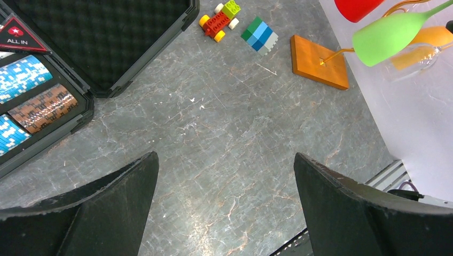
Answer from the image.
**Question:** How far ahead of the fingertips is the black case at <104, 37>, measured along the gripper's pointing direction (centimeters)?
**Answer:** Looks like 24.6 cm.

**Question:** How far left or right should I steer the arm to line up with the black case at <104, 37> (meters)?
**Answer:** Roughly 0.185 m left.

